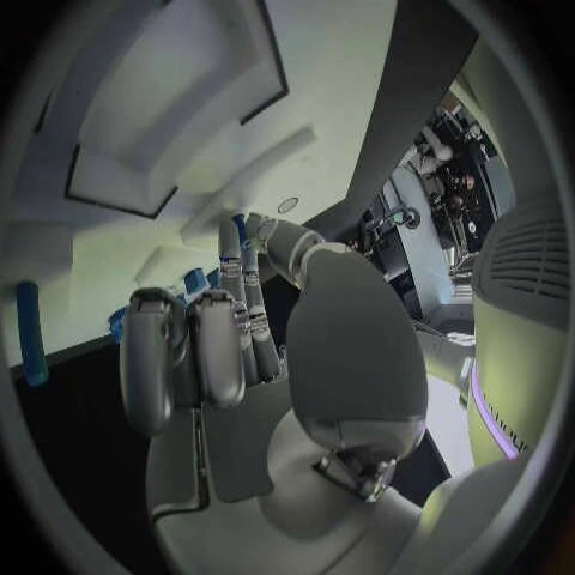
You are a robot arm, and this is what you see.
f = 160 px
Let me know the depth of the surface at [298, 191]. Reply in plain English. Roughly 13.9 cm from the viewpoint.
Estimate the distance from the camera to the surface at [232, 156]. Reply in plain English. Depth: 7.1 cm.
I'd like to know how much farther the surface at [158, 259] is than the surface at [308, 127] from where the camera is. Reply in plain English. Around 3.0 cm, I think.
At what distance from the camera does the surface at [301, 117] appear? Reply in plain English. Roughly 7.0 cm from the viewpoint.
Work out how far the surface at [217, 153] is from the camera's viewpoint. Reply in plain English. Depth: 6.5 cm.
